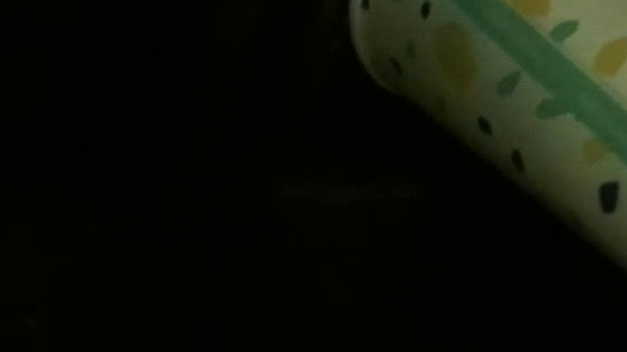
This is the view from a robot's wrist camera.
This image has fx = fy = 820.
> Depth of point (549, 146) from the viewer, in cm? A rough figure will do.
~19 centimeters.
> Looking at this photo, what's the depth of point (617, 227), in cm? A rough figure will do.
~18 centimeters.
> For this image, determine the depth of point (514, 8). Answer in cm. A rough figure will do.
~20 centimeters.
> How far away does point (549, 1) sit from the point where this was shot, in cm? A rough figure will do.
~19 centimeters.
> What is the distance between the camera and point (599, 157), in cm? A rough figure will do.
~18 centimeters.
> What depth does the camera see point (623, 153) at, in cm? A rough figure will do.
~18 centimeters.
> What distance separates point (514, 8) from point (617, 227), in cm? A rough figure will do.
~6 centimeters.
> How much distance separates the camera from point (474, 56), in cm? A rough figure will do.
~21 centimeters.
